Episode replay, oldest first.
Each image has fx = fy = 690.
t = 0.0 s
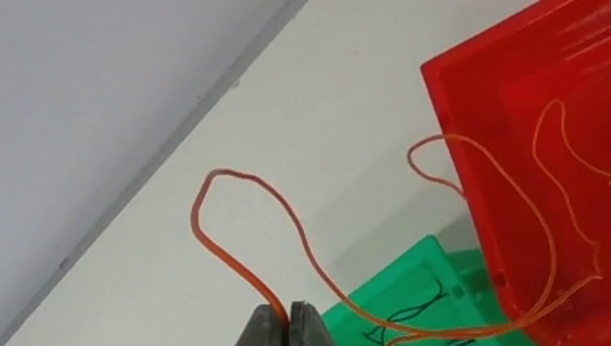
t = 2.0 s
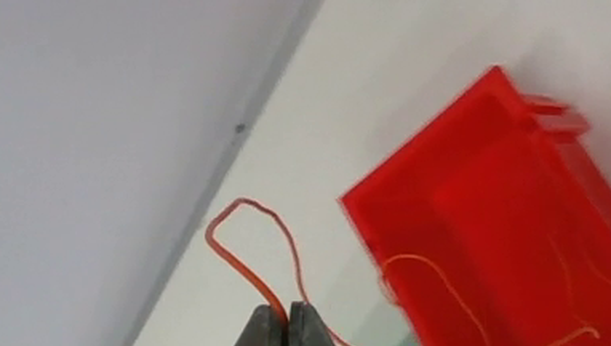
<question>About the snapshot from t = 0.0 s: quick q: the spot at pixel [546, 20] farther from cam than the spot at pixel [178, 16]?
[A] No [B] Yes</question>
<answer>[A]</answer>
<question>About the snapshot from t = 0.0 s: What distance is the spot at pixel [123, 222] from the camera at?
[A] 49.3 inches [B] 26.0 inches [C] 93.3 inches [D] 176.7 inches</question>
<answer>[B]</answer>
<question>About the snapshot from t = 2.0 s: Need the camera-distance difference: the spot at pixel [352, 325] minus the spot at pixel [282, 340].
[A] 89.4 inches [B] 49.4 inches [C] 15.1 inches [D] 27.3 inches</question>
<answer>[C]</answer>
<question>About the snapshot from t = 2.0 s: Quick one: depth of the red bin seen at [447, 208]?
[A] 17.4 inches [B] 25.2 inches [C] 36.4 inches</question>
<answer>[A]</answer>
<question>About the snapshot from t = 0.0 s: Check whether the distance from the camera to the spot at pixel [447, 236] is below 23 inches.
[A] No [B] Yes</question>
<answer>[B]</answer>
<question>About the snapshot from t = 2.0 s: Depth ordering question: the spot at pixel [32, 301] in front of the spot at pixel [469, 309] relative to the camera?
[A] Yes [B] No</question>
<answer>[B]</answer>
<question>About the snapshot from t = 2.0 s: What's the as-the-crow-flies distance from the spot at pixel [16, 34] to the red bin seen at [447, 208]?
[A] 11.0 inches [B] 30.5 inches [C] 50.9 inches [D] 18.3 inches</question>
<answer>[A]</answer>
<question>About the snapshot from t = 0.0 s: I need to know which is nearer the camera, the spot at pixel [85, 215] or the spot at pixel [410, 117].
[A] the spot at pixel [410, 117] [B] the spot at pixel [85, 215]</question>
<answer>[A]</answer>
